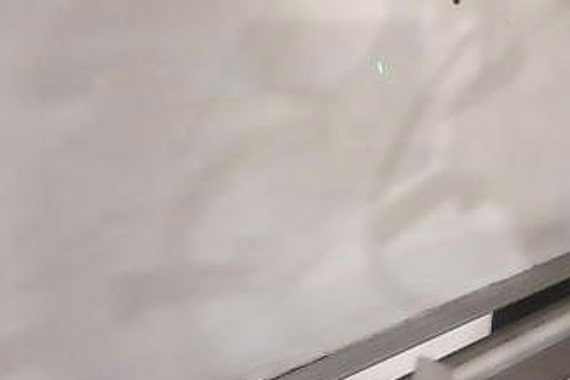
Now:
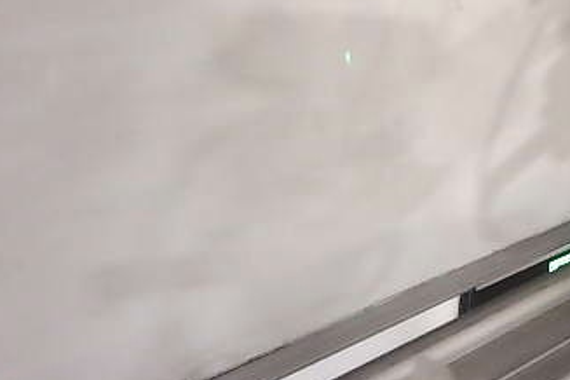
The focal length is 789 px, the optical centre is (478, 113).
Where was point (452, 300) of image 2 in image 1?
[489, 314]
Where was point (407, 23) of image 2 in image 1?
[452, 36]
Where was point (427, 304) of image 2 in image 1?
[468, 316]
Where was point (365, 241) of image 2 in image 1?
[407, 253]
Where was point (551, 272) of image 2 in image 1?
out of view
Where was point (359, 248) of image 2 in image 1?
[401, 260]
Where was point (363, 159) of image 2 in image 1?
[407, 172]
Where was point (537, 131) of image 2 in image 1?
out of view
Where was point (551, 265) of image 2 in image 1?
out of view
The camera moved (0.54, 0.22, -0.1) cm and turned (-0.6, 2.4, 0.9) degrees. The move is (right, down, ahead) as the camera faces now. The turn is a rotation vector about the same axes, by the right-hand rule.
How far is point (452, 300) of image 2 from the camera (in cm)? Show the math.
In image 1: (489, 314)
Lens distortion: small
Corrected for the turn = (489, 314) rotated by (0.6, -2.4, -0.9) degrees = (459, 305)
Disparity in x = 459 - 452 = 7 px, too small to triangulate
Estimated depth ≈ 42.1 cm
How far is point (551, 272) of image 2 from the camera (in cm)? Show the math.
In image 1: out of view, so can't triangulate
Estimated depth ≈ 46.9 cm
